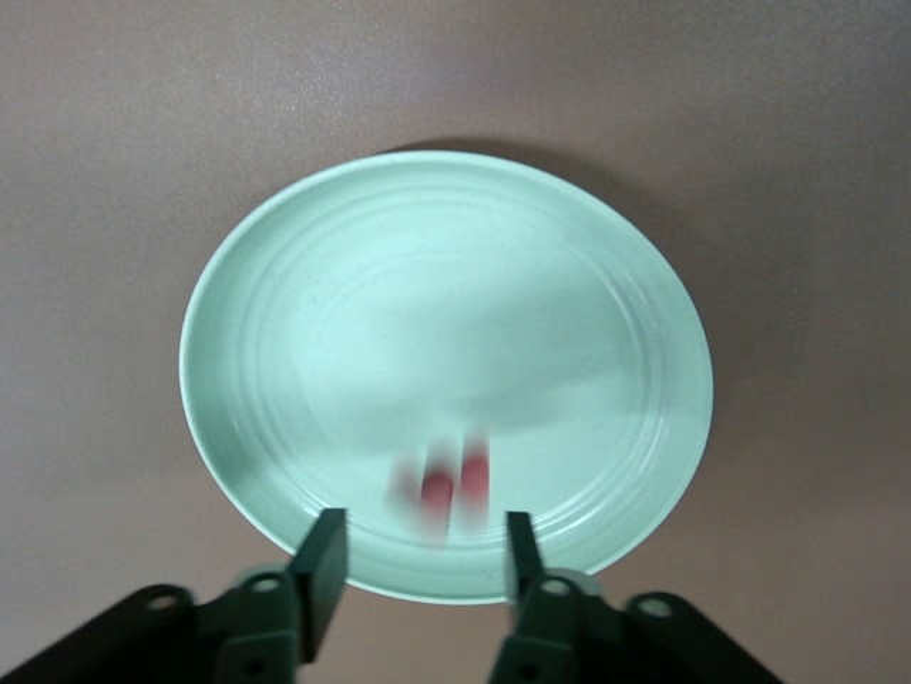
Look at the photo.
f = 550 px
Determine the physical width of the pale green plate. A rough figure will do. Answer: 20 centimetres, roughly.
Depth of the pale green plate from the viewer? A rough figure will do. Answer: Maybe 21 centimetres.
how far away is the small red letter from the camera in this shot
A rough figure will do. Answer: Looks like 25 centimetres.
